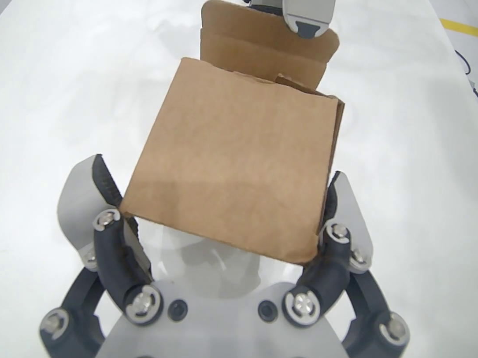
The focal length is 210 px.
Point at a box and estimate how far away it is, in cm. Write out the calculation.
Pixel: (235, 162)
Edge pixels: (162, 105), (333, 153)
Span in pixels = √((333 - 162)² + (153 - 105)²) = 178 px
Physical span ≈ 8.6 cm
Depth = focal length × physical span / span in pixels = 210 × 8.6 / 178 = 10.1 cm
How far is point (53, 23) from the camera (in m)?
0.227
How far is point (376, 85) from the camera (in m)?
0.229
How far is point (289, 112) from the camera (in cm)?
10.4
